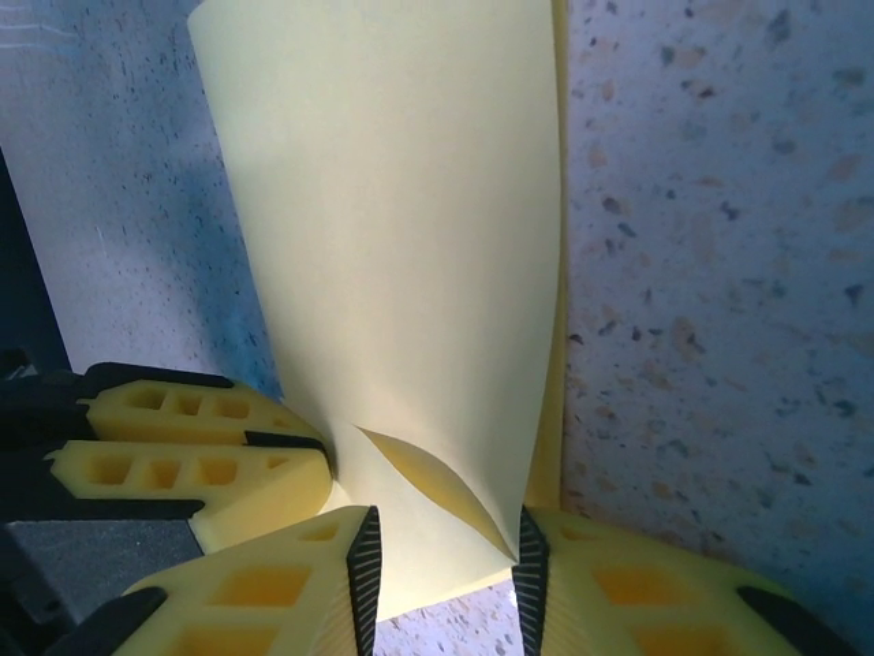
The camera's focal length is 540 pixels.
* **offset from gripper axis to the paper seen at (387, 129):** Left by 11 millimeters, up by 62 millimeters.
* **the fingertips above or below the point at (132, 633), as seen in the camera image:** Above.
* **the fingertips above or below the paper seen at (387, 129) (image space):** Below.
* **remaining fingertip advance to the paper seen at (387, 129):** 36 millimeters.
